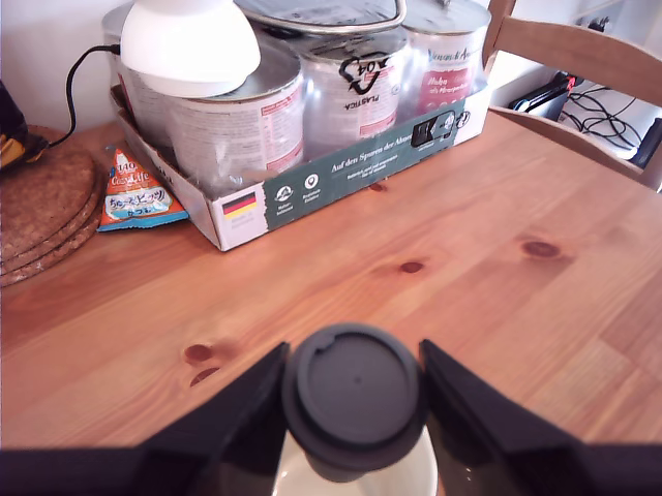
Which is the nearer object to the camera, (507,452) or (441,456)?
(507,452)

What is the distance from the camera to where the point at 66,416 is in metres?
0.267

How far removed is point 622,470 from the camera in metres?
0.052

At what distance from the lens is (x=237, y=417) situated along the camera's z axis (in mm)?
90

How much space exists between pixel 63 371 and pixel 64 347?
0.019 meters

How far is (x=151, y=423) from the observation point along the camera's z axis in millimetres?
266

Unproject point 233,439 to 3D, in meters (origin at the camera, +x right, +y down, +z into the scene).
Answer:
(-0.018, 0.035, 0.085)

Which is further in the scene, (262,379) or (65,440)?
(65,440)

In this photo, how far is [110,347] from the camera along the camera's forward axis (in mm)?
302

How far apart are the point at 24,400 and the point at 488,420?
288mm

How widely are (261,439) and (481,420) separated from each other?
0.046 meters

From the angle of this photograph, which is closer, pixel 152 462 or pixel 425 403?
pixel 152 462

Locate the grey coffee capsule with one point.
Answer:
(352, 384)

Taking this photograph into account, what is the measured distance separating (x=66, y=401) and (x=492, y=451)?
0.273m

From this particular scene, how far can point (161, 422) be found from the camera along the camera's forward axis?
26.7cm

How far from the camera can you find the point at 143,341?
306mm

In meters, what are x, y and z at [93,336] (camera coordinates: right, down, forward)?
(-0.158, 0.059, 0.309)

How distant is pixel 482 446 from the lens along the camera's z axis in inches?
3.32
